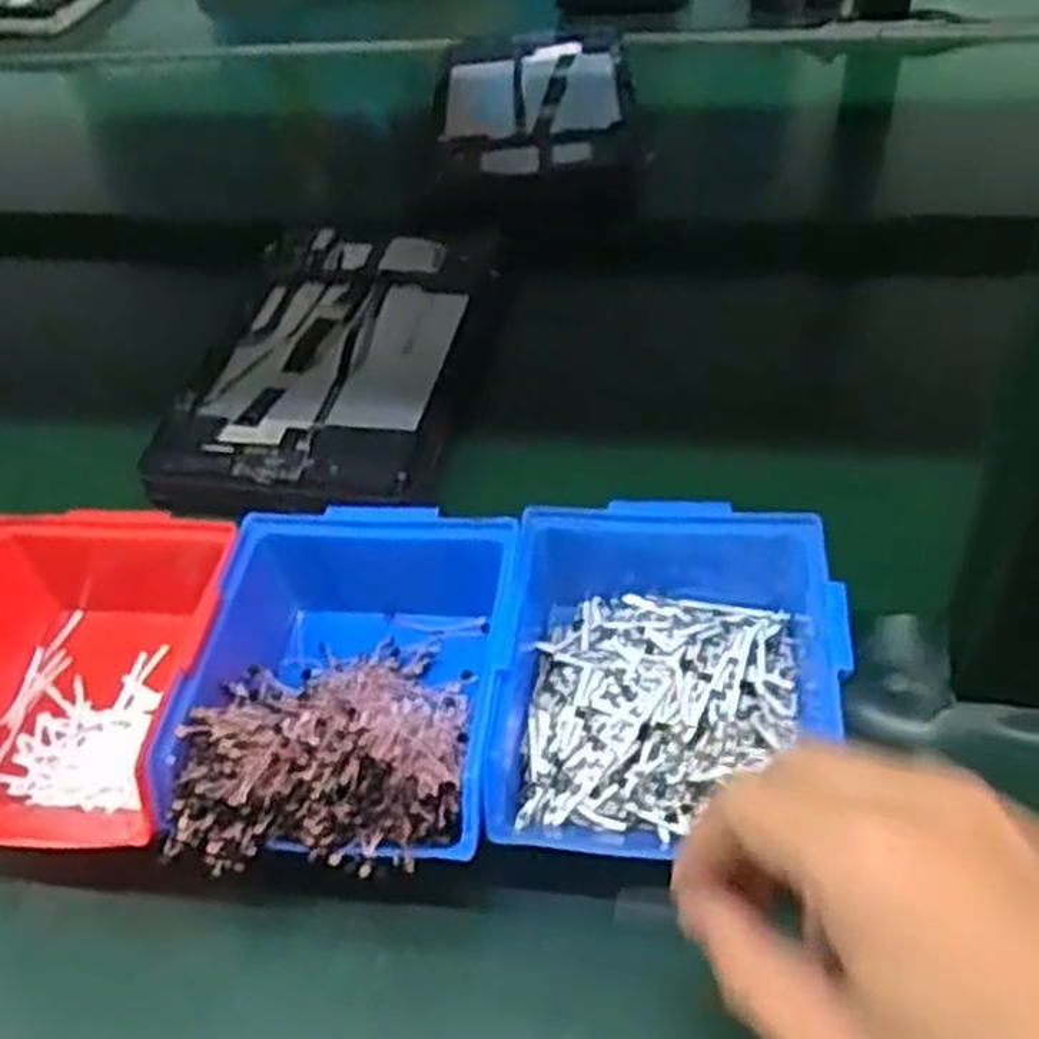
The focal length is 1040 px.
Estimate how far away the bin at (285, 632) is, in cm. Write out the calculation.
Edge pixels: (149, 750), (484, 750)
Real span ≈ 13.7 cm
Span in pixels = 484 - 149 = 335 px
Distance from the camera = focal length · real span / span in pixels = 1040 · 13.7 / 335 = 42.5 cm
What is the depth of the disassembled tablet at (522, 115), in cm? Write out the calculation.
Edge pixels: (436, 106), (633, 106)
Real span ≈ 15.1 cm
Span in pixels = 633 - 436 = 197 px
Distance from the camera = focal length · real span / span in pixels = 1040 · 15.1 / 197 = 79.7 cm
